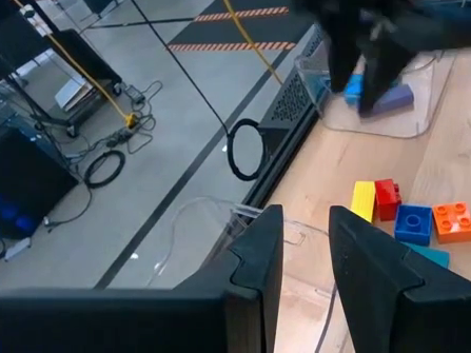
What direction should the gripper shift laterally to get farther from the red block near (388, 195)?
Left
which way do i move the gripper sideways to get away from the blue block near (413, 215)?
Left
Looking at the image, is the orange block near (455, 228) to the left or to the right of the gripper's fingertips?
Right
Is 3 inches of forward travel too little to carry the fingertips to the point where they line up with the blue block near (413, 215)? (Y/N)
Y
